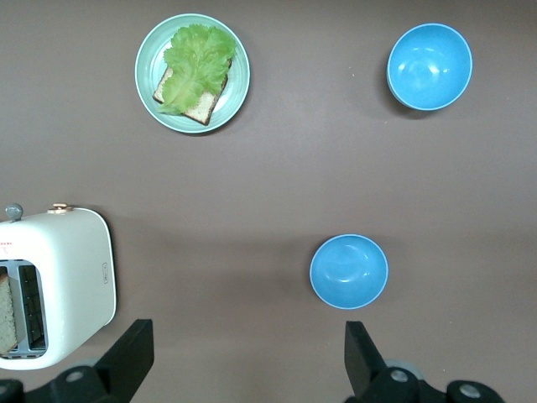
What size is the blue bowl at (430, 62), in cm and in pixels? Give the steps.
Actual size ≈ 13.7 cm
Edges: (429, 23), (429, 110)
Size in the image = 110 - 23 = 87 px
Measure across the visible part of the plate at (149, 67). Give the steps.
Actual size ≈ 20.2 cm
Edges: (135, 73), (249, 73)
Size in the image = 249 - 135 = 114 px
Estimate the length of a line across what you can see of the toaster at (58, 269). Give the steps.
Actual size ≈ 26.1 cm
Edges: (58, 203), (58, 361)
Size in the image = 361 - 203 = 158 px
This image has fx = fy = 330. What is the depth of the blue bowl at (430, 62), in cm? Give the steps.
Distance from the camera = focal length × actual size / size in the image = 330 × 13.7 / 87 = 52.0 cm
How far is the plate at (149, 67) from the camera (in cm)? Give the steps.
Distance from the camera = focal length × actual size / size in the image = 330 × 20.2 / 114 = 58.5 cm
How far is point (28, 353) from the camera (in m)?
0.481
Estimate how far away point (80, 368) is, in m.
0.107
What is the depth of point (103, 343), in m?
0.649
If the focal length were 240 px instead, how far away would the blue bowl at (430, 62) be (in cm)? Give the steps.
Distance from the camera = focal length × actual size / size in the image = 240 × 13.7 / 87 = 37.8 cm
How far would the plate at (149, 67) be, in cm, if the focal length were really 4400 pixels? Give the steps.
Distance from the camera = focal length × actual size / size in the image = 4400 × 20.2 / 114 = 779.6 cm
